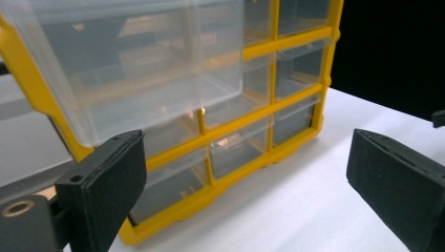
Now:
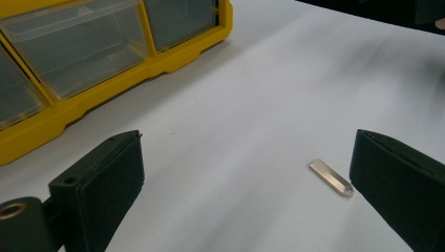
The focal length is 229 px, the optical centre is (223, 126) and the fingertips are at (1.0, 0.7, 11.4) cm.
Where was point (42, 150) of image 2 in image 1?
[200, 214]
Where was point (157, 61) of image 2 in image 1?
[271, 155]
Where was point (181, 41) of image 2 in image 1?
[286, 139]
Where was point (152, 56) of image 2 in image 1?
[268, 151]
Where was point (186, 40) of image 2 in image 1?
[288, 138]
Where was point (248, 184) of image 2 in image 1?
out of view
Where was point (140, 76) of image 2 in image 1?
[259, 165]
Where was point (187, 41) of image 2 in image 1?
[290, 139]
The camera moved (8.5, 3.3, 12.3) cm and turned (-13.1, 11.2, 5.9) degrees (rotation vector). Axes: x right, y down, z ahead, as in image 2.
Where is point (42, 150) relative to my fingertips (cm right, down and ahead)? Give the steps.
Same point in image 1: (200, 214)
Lens distortion: small
With the camera's turn undone = (200, 214) rotated by (13.1, -11.2, -5.9) degrees = (162, 164)
Parallax in x = 162 - 42 = 120 px
Pixels from centre = 162 - 223 = -61 px
Depth = (focal length · move right - pixels from centre · move ahead) / parallax = (229 · 8.5 - (-61) · 12.3) / 120 = (1946.5 - (-750.3)) / 120 = 2696.8 / 120 = 22.5 cm
Right of the camera ≈ -18.0 cm
Down from the camera ≈ 2.5 cm
From the fingertips = (right, down, depth) - fingertips = (-18.0, 2.5, 22.5) - (1.0, 0.7, 11.4) = (-19.0, 1.8, 11.1) cm
Would the fingertips close on that exact spot? no
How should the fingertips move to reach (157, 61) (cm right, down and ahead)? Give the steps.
Same point in image 1: (271, 155)
Lens distortion: small
With the camera's turn undone = (271, 155) rotated by (13.1, -11.2, -5.9) degrees = (225, 100)
Parallax in x = 225 - 157 = 68 px
Pixels from centre = 225 - 223 = 2 px
Depth = (focal length · move right - pixels from centre · move ahead) / parallax = (229 · 8.5 - 2 · 12.3) / 68 = (1946.5 - 24.6) / 68 = 1921.9 / 68 = 28.3 cm
Right of the camera = (x - centre x) · depth / focal length = (157 - 223) · 28.3 / 229 = -8.2 cm
Down from the camera = (y - centre y) · depth / focal length = (61 - 126) · 28.3 / 229 = -8.0 cm
From the fingertips = (right, down, depth) - fingertips = (-8.2, -8.0, 28.3) - (1.0, 0.7, 11.4) = (-9.2, -8.7, 16.9) cm
Would the fingertips close on that exact spot? no
